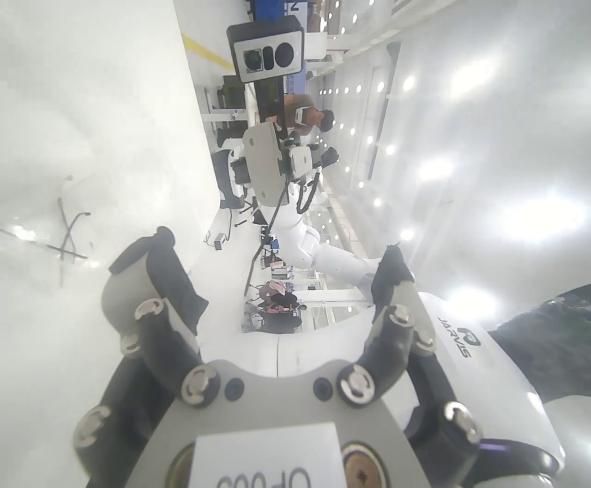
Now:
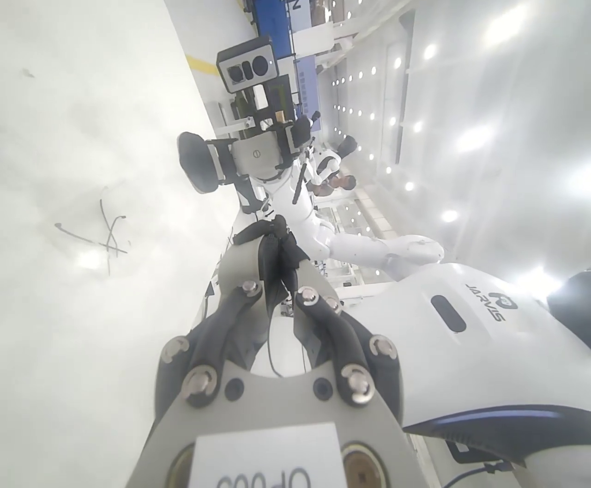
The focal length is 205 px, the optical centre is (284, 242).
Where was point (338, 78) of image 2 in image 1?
[325, 88]
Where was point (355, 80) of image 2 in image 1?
[341, 93]
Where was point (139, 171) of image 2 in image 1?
[113, 159]
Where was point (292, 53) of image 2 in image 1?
hidden
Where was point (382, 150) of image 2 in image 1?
[357, 165]
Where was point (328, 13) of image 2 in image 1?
[324, 23]
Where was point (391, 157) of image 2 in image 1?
[364, 173]
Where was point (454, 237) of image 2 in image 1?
[409, 254]
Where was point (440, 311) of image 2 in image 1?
hidden
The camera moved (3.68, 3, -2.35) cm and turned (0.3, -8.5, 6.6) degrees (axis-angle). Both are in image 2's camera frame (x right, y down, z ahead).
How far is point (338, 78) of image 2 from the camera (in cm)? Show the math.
Same point in image 1: (325, 88)
Lens distortion: small
Corrected for the turn = (325, 88) rotated by (-0.3, 8.5, -6.6) degrees = (339, 79)
Parallax in x = 339 − 338 = 1 px, too small to triangulate
Depth ≈ 581.7 cm
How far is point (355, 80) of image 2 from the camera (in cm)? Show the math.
Same point in image 1: (341, 93)
Lens distortion: small
Corrected for the turn = (341, 93) rotated by (-0.3, 8.5, -6.6) degrees = (356, 80)
Parallax in x = 356 − 355 = 1 px, too small to triangulate
Depth ≈ 583.0 cm
